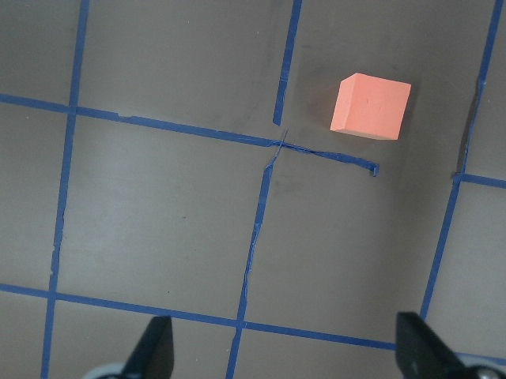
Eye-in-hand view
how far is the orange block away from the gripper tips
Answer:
Looks like 0.291 metres.
